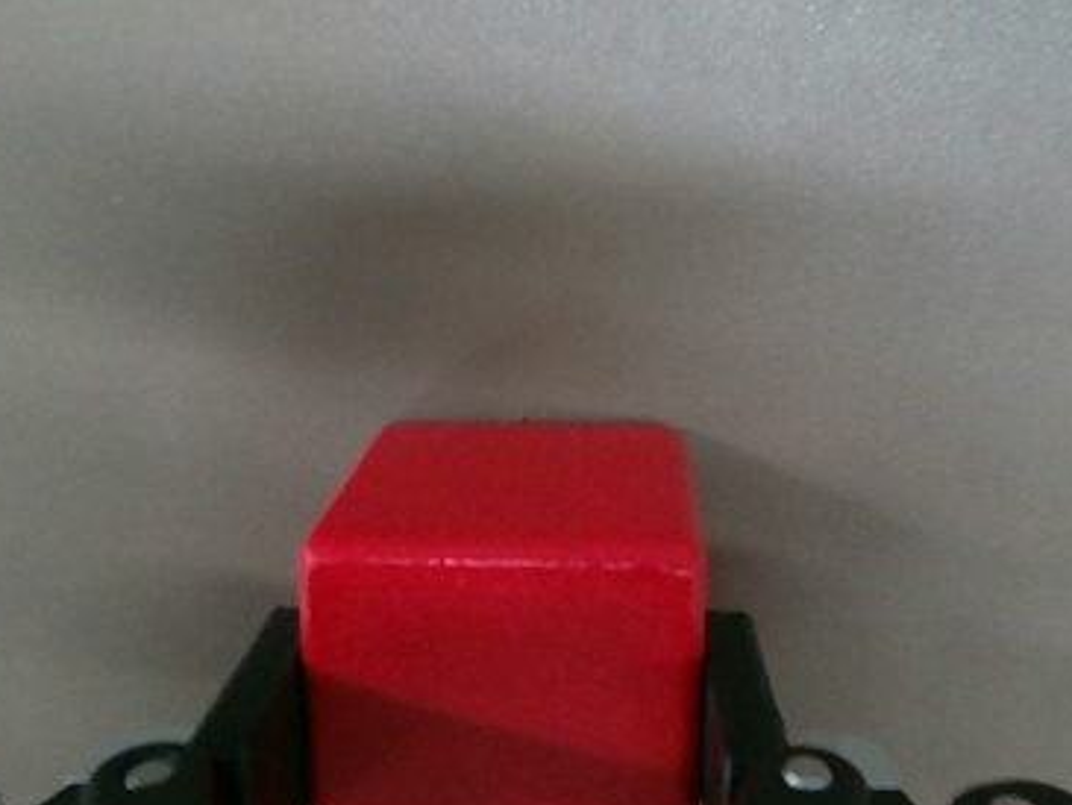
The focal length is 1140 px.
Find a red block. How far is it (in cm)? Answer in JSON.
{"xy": [500, 574], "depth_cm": 13.4}
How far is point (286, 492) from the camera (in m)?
0.179
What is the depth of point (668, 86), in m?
0.165
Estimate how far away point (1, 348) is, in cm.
17.6
